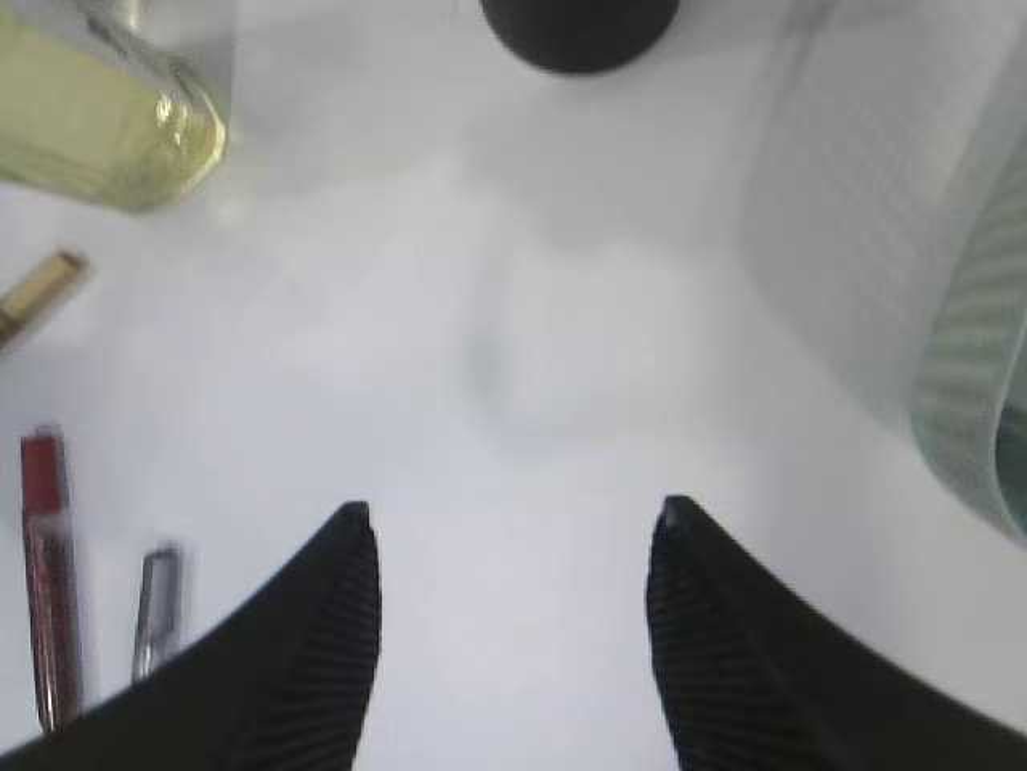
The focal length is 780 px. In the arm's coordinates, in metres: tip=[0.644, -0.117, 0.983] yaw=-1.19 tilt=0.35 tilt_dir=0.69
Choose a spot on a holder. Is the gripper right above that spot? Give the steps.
Holder: pixel (580, 32)
Spot straight below the gripper: (553, 376)
Gap right in the picture ≈ 0.009 m
Gap up in the picture ≈ 0.120 m
Picture right, in the arm's axes = (cos(yaw), sin(yaw)) = (cos(-1.19), sin(-1.19)) = (0.372, -0.928)
Picture up, in the arm's axes = (-sin(yaw), cos(yaw)) = (0.928, 0.372)
Move = gap right × picture right + gap up × picture up = 0.009 × (0.372, -0.928) + 0.120 × (0.928, 0.372) = (0.115, 0.036) m
Goal = tip + move = (0.644, -0.117) + (0.115, 0.036) = (0.759, -0.081) m
Distance to move = √(0.115² + 0.036²) = 0.121 m
Lined up (within 0.02 m)? 0.121 ≥ 0.02, so no
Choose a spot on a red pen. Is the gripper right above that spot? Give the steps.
Red pen: pixel (48, 562)
Spot straight below the gripper: (553, 376)
Gap right in the picture ≈ -0.200 m
Gap up in the picture ≈ -0.076 m
Picture right, in the arm's axes = (cos(yaw), sin(yaw)) = (cos(-1.19), sin(-1.19)) = (0.372, -0.928)
Picture up, in the arm's axes = (-sin(yaw), cos(yaw)) = (0.928, 0.372)
Move = gap right × picture right + gap up × picture up = -0.200 × (0.372, -0.928) + (-0.076) × (0.928, 0.372) = (-0.145, 0.157) m
Goal = tip + move = (0.644, -0.117) + (-0.145, 0.157) = (0.499, 0.040) m
Distance to move = √((-0.145)² + 0.157²) = 0.214 m
Lined up (within 0.02 m)? 0.214 ≥ 0.02, so no
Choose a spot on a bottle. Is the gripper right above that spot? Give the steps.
Bottle: pixel (97, 113)
Spot straight below the gripper: (553, 376)
Gap right in the picture ≈ -0.138 m
Gap up in the picture ≈ 0.088 m
Picture right, in the arm's axes = (cos(yaw), sin(yaw)) = (cos(-1.19), sin(-1.19)) = (0.372, -0.928)
Picture up, in the arm's axes = (-sin(yaw), cos(yaw)) = (0.928, 0.372)
Move = gap right × picture right + gap up × picture up = -0.138 × (0.372, -0.928) + 0.088 × (0.928, 0.372) = (0.030, 0.161) m
Goal = tip + move = (0.644, -0.117) + (0.030, 0.161) = (0.674, 0.044) m
Distance to move = √(0.030² + 0.161²) = 0.164 m
Lined up (within 0.02 m)? 0.164 ≥ 0.02, so no
